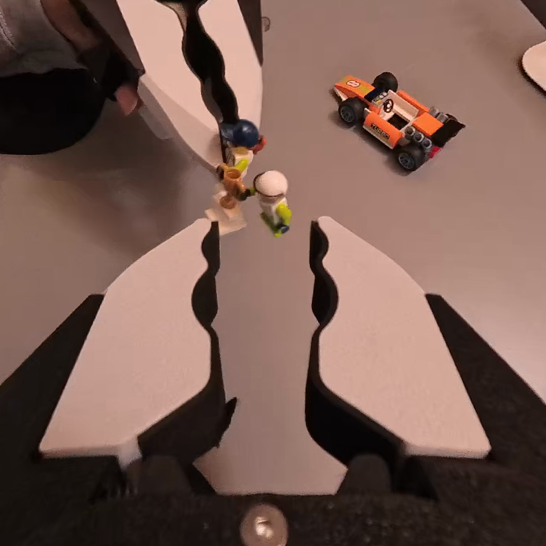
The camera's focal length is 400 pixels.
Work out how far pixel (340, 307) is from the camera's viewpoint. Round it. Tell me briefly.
Approximately 9 cm.
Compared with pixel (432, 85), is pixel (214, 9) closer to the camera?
yes
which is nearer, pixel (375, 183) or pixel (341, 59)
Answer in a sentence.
Pretty sure it's pixel (375, 183).
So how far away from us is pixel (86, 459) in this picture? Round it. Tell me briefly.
Maybe 6 cm.
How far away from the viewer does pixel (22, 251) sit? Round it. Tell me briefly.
Approximately 29 cm.
